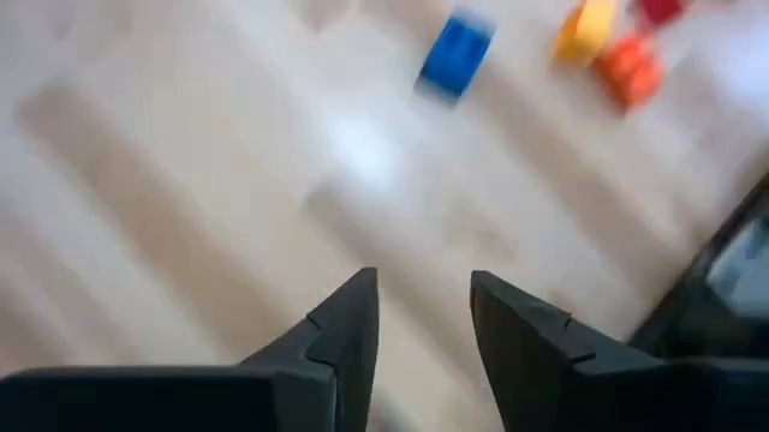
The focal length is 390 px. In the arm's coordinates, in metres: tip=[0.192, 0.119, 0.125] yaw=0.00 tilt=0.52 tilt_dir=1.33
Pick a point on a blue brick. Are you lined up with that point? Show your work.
Blue brick: pixel (460, 48)
Where the gripper would land: (379, 280)
Gap right in the picture ≈ 0.048 m
Gap up in the picture ≈ 0.145 m
Picture right, in the arm's axes = (cos(yaw), sin(yaw)) = (cos(0.00), sin(0.00)) = (1.000, 0.000)
Picture up, in the arm's axes = (-sin(yaw), cos(yaw)) = (0.000, 1.000)
Move = gap right × picture right + gap up × picture up = 0.048 × (1.000, 0.000) + 0.145 × (0.000, 1.000) = (0.048, 0.145) m
Goal = tip + move = (0.192, 0.119) + (0.048, 0.145) = (0.240, 0.264) m
Distance to move = √(0.048² + 0.145²) = 0.153 m
Lined up (within 0.02 m)? 0.153 ≥ 0.02, so no
